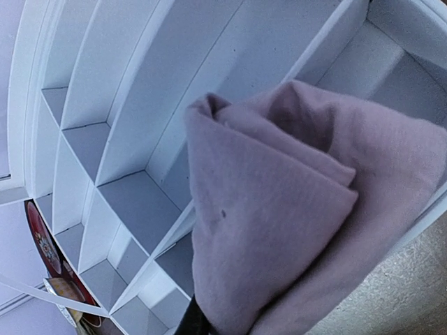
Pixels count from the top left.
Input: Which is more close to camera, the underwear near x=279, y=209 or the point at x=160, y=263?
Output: The underwear near x=279, y=209, I think.
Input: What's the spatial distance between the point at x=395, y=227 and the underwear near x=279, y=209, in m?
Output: Roughly 0.036 metres.
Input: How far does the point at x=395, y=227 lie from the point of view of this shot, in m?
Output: 0.054 metres, roughly.
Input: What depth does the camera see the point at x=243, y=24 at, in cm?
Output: Roughly 10.9 centimetres from the viewpoint.
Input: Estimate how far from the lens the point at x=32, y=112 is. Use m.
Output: It's roughly 0.172 metres from the lens.
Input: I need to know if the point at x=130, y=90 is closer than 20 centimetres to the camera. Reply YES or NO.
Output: YES.
